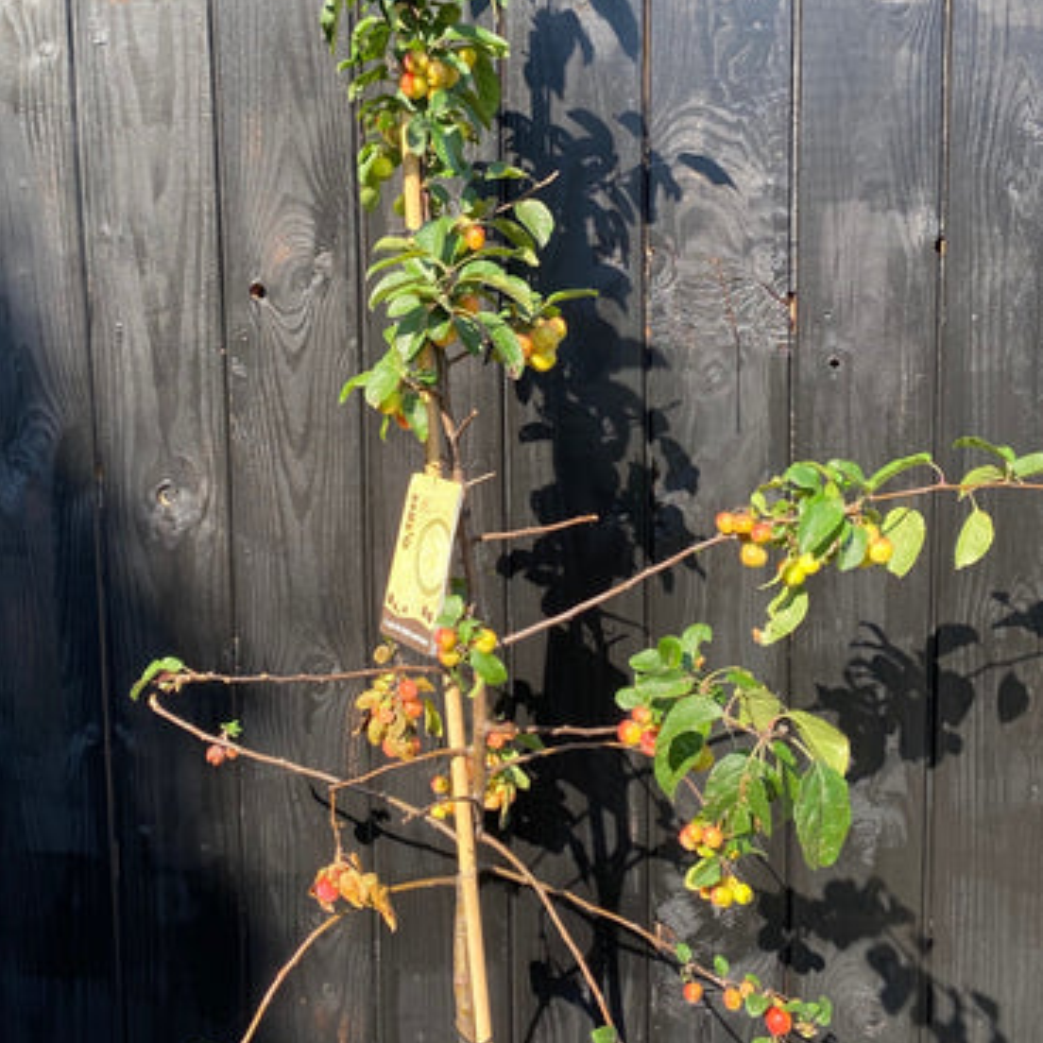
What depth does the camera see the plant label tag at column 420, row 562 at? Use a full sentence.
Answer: The z-distance from the camera to the plant label tag at column 420, row 562 is 1.35 m.
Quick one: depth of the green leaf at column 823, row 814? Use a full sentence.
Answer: Looking through the camera, the green leaf at column 823, row 814 is about 1.30 m away.
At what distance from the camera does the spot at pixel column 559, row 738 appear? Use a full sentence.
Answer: The depth at the spot at pixel column 559, row 738 is 1.64 m.
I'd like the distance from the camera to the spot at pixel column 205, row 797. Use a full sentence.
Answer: The depth at the spot at pixel column 205, row 797 is 1.69 m.
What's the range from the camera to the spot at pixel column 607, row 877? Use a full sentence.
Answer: Relative to the camera, the spot at pixel column 607, row 877 sits at a depth of 1.65 m.
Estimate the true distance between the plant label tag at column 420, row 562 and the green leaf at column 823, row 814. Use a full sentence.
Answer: Measured in 3D, the distance from the plant label tag at column 420, row 562 to the green leaf at column 823, row 814 is 0.35 m.
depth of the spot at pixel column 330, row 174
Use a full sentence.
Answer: Measured from the camera, the spot at pixel column 330, row 174 is 1.63 m away.
